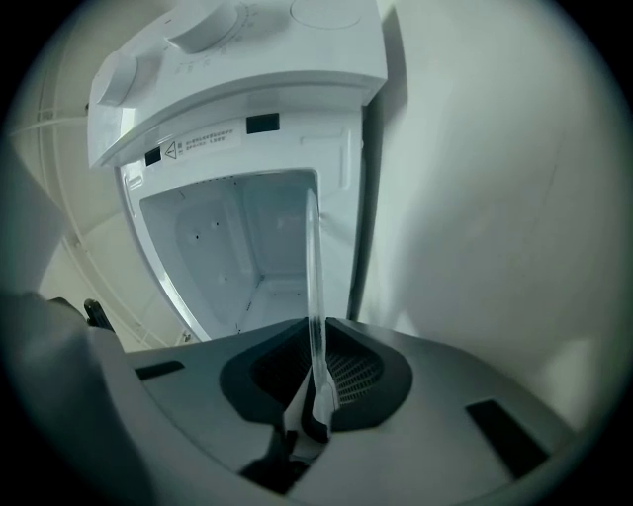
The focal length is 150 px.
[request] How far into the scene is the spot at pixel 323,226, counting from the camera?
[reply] approximately 0.113 m
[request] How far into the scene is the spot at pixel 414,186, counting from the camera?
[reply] approximately 0.073 m
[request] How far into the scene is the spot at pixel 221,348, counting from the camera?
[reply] approximately 0.058 m
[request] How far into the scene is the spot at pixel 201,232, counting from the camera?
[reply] approximately 0.215 m
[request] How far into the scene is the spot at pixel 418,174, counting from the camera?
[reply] approximately 0.068 m
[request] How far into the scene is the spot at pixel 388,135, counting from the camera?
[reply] approximately 0.086 m
